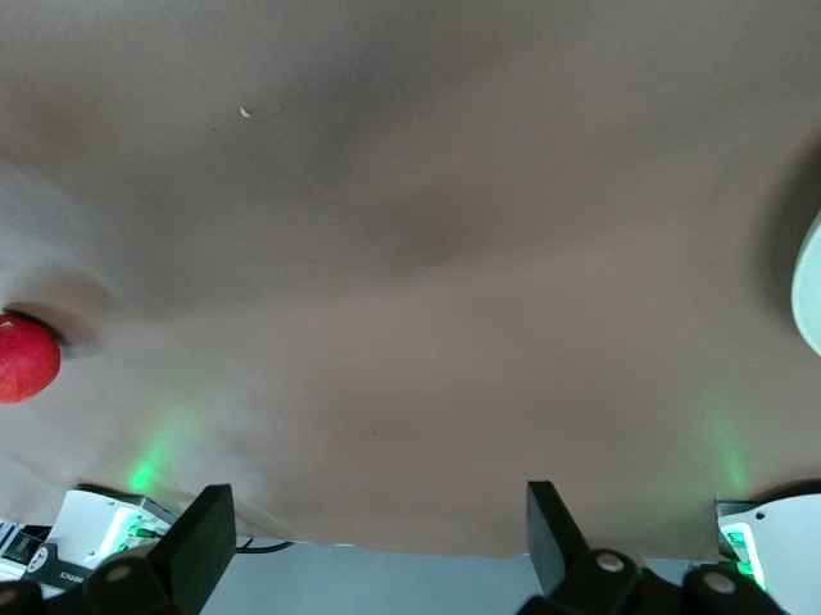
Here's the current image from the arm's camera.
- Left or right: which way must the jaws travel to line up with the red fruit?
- left
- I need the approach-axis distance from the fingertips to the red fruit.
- 10.4 inches
